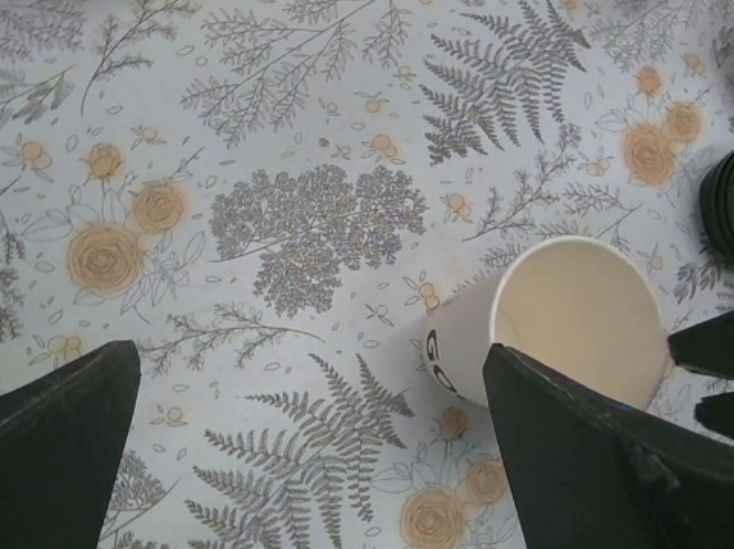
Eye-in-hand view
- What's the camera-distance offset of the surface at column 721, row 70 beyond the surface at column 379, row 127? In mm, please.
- 89 mm.
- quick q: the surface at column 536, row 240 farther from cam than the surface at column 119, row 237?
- Yes.
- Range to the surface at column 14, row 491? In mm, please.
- 85 mm.
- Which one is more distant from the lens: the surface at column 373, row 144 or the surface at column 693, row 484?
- The surface at column 373, row 144.
